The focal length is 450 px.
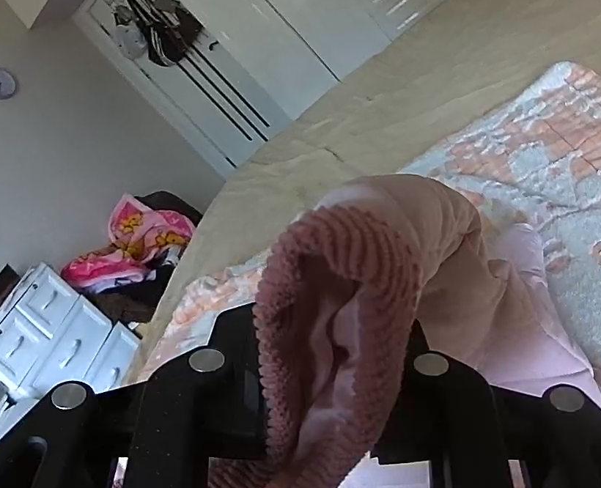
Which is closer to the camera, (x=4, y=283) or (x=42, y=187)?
(x=4, y=283)

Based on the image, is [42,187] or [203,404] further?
[42,187]

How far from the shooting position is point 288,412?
77 mm

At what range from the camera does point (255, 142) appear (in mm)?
3483

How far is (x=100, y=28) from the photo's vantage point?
3044 millimetres

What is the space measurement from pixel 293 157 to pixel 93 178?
5.725 ft

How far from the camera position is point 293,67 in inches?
101.18

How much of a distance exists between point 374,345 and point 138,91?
3.72 metres

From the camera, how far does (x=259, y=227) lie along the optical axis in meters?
1.12

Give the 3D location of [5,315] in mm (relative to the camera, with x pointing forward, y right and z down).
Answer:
(1441, -1117, 323)

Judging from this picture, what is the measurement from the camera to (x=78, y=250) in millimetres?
2245

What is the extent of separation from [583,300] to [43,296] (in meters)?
1.83

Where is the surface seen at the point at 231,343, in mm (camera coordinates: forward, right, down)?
(91, -14, 21)

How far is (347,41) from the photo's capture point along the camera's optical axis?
2431 millimetres

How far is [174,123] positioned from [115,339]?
7.226ft

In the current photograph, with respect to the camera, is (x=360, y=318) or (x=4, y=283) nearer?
(x=360, y=318)

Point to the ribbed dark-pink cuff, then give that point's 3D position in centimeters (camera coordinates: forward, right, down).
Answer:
(321, 341), at (7.8, 0.4, 1.7)

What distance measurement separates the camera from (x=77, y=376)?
1.57 metres
